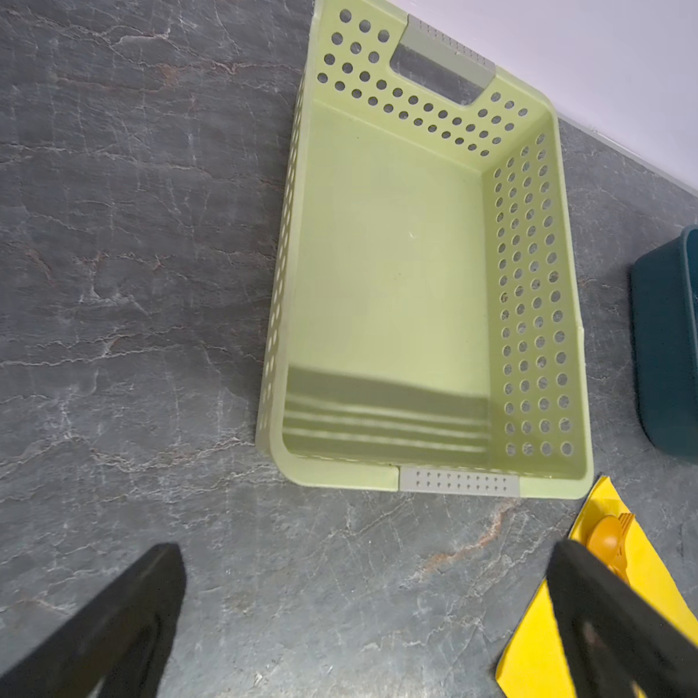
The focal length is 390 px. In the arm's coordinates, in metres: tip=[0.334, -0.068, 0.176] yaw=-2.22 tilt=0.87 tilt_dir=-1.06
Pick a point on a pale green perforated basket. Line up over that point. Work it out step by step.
Pale green perforated basket: pixel (458, 480)
Going straight down, the gripper lands at: (237, 517)
Gap right in the image ~ 0.097 m
Gap up in the image ~ 0.018 m
Image right, in the arm's axes = (cos(yaw), sin(yaw)) = (cos(-2.22), sin(-2.22)) = (-0.605, -0.797)
Image up, in the arm's axes = (-sin(yaw), cos(yaw)) = (0.797, -0.605)
Move = gap right * image right + gap up * image up = 0.097 * (-0.605, -0.797) + 0.018 * (0.797, -0.605) = (-0.044, -0.088) m
Target = tip + move = (0.334, -0.068) + (-0.044, -0.088) = (0.290, -0.156) m
Length of the move = sqrt((-0.044)**2 + (-0.088)**2) = 0.098 m
Lined up already (within 0.02 m)? 0.098 >= 0.02, so no
